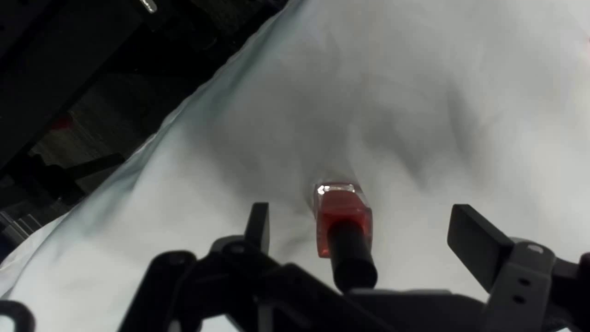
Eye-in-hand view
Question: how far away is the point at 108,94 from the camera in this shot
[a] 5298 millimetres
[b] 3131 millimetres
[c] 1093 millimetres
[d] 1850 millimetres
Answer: [c] 1093 millimetres

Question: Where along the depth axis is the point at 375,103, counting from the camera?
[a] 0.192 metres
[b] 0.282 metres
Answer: [a] 0.192 metres

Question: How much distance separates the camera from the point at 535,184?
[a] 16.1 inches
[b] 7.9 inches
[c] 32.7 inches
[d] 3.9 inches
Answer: [b] 7.9 inches

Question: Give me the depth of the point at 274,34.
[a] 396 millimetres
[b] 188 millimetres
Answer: [b] 188 millimetres

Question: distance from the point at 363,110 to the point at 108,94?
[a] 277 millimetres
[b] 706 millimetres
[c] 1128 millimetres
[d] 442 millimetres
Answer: [c] 1128 millimetres

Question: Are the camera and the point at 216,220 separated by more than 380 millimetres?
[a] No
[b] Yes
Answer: [a] No

